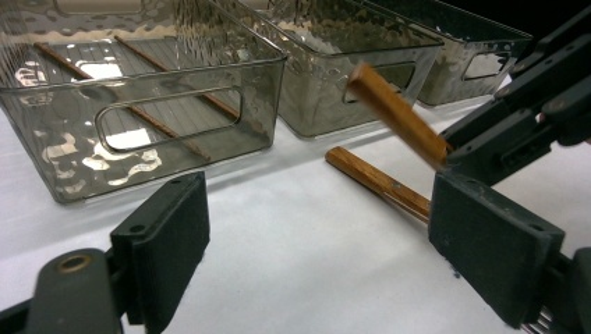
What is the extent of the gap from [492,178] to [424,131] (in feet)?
0.126

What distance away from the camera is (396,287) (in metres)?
0.170

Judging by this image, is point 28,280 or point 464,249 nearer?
point 464,249

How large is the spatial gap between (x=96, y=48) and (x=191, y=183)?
0.341m

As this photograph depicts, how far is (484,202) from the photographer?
0.239 feet

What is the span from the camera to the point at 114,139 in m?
0.223

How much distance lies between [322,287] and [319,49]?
1.202ft

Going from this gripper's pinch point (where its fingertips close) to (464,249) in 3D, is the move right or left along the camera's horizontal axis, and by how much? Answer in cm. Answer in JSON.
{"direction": "right", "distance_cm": 3.5}

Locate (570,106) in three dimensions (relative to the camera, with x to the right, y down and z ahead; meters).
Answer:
(0.110, -0.024, 0.120)

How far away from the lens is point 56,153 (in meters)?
0.154

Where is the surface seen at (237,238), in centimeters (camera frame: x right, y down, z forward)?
(-3.4, 4.2, 17.9)

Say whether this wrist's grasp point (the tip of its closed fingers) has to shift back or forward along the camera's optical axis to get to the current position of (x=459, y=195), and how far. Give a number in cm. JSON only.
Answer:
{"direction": "back", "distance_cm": 3.3}

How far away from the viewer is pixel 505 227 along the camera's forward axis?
6.6cm

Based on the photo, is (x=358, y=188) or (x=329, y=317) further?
(x=358, y=188)

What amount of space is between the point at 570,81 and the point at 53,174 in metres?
0.270

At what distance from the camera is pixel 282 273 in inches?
6.53

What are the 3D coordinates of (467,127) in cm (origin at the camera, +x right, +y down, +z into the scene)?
(9.0, -2.1, 15.7)

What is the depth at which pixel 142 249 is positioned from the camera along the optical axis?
64 mm

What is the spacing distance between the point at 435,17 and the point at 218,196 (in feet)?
1.463

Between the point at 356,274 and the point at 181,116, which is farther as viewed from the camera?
the point at 181,116

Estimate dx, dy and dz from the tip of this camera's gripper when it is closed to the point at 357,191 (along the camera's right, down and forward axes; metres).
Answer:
(0.037, 0.010, 0.112)

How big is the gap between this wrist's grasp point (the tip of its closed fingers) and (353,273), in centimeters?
8.3

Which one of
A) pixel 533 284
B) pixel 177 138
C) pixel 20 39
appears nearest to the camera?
pixel 533 284

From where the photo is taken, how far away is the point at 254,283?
0.523ft

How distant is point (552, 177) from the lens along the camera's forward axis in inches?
10.98

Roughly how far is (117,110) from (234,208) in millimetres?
142

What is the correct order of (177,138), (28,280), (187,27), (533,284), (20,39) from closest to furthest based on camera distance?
(533,284) < (28,280) < (177,138) < (20,39) < (187,27)
